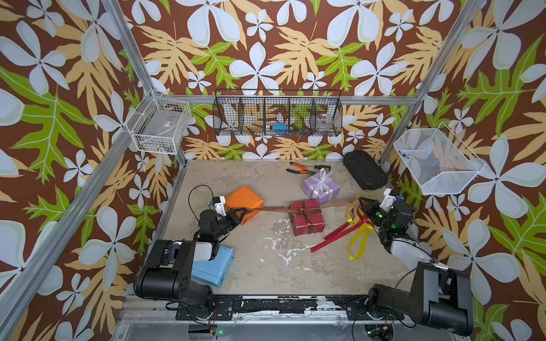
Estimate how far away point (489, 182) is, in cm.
63.8
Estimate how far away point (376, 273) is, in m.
0.84
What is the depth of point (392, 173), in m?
1.20
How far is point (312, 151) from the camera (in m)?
1.23
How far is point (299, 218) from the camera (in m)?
0.91
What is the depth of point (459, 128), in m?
0.75
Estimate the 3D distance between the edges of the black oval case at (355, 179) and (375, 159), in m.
0.17
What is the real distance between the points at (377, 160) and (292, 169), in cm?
53.2
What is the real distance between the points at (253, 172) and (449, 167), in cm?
87.2
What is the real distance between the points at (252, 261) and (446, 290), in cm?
62.7
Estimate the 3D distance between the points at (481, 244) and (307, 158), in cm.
82.8
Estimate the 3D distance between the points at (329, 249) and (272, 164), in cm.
56.9
